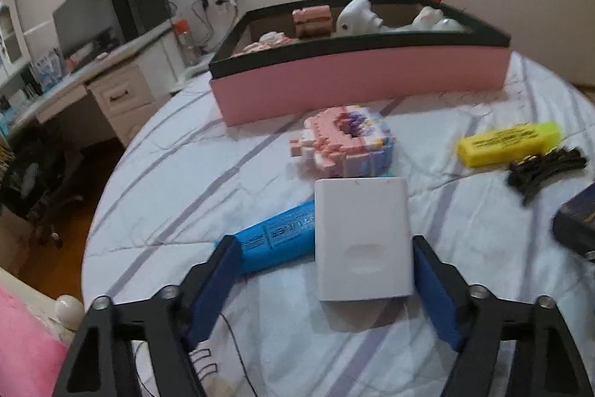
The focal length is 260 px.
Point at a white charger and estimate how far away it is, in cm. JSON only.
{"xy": [364, 245], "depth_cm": 9.5}
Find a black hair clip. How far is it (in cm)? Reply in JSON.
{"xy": [526, 176], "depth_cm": 12.7}
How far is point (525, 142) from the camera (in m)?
0.141
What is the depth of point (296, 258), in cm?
12.0
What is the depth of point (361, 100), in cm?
21.3
